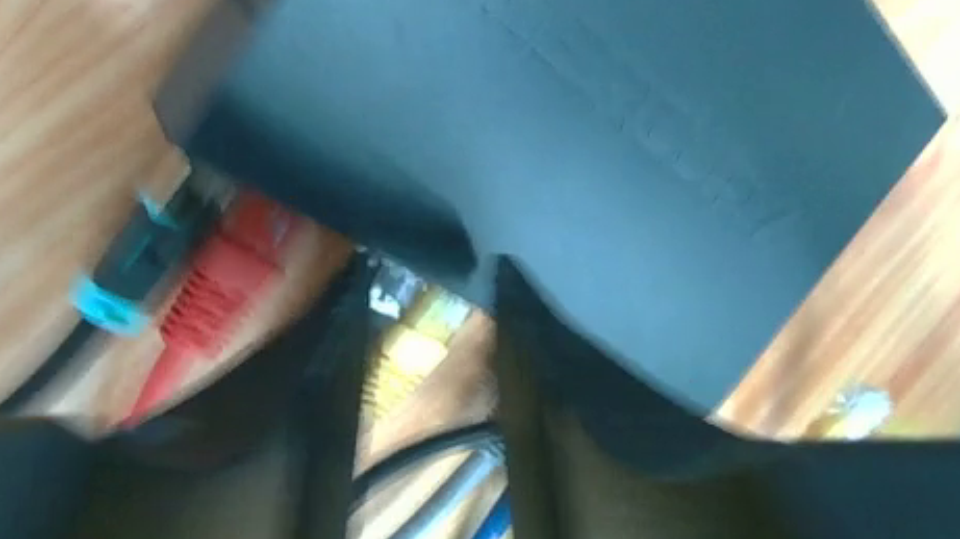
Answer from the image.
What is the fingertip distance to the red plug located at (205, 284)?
4.2 cm

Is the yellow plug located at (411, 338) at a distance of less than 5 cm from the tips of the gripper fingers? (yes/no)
yes

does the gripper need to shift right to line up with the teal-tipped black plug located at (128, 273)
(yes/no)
no

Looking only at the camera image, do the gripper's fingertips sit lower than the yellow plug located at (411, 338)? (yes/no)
no

